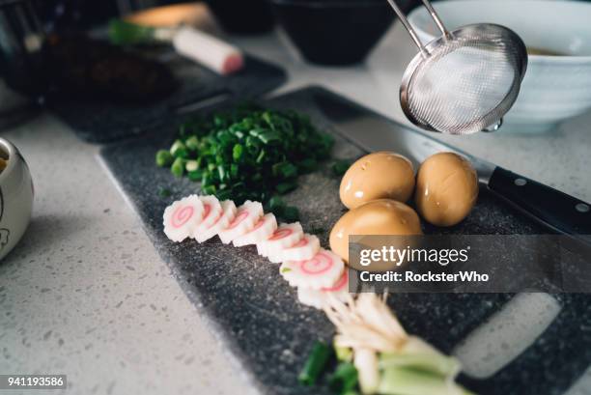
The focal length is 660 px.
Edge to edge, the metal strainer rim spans 86 millimeters.
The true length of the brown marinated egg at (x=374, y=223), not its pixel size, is 51 millimeters.
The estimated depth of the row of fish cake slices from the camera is 410 millimeters.
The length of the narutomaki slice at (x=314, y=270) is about 36 millimeters.
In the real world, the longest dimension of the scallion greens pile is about 127 millimeters.
